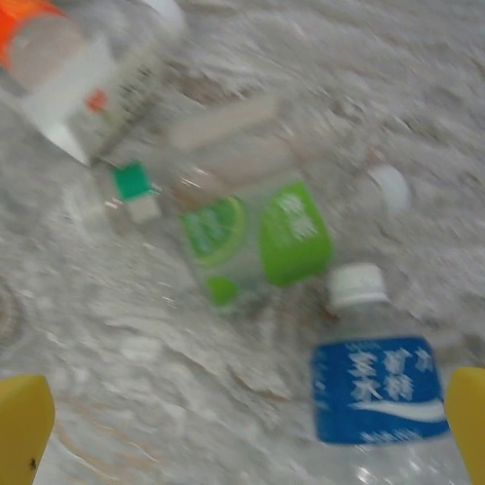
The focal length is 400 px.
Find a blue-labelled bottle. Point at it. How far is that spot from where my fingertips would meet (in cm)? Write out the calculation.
Where the fingertips would meet: pixel (249, 390), depth ≈ 9.3 cm
Blue-labelled bottle: pixel (382, 386), depth ≈ 18.2 cm
Forward = object depth − fingertip depth = 18.2 − 9.3 = 8.9 cm
Right of the fingertips ≈ 6.2 cm
Down from the fingertips ≈ 3.2 cm
Straight-line distance = √(forward² + right² + down²) = √(8.9² + 6.2² + 3.2²) = 11.3 cm
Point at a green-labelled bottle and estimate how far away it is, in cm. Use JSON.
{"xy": [259, 239], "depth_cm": 21.3}
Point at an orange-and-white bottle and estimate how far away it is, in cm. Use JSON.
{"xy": [58, 61], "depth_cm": 26.8}
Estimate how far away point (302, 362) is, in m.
0.245
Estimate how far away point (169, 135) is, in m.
0.303
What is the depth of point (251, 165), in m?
0.295
